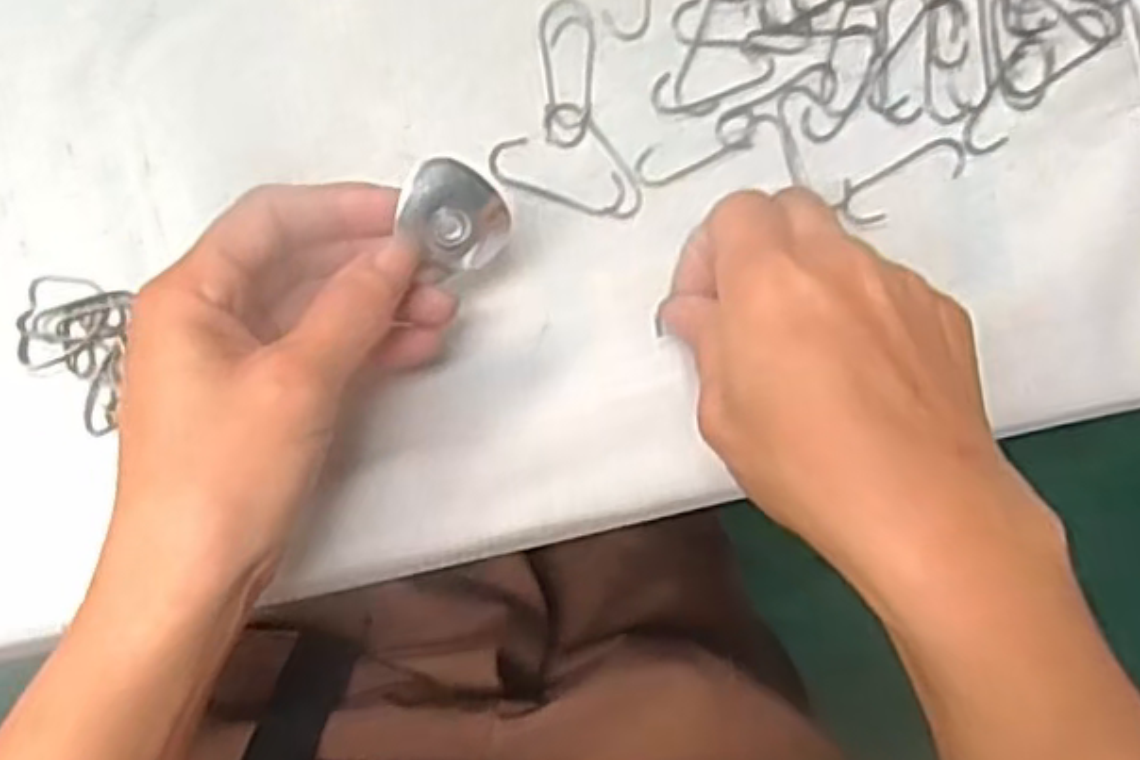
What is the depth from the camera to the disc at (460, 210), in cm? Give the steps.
Edge pixels: (410, 175), (494, 259)
True size parallel to the image plane ~ 3.3 cm
Size in pixels = sqrt((494 - 410)**2 + (259 - 175)**2) = 119 px
Focal length ~ 1100 px
Distance = focal length * true size / size in pixels = 1100 * 3.3 / 119 = 30.5 cm
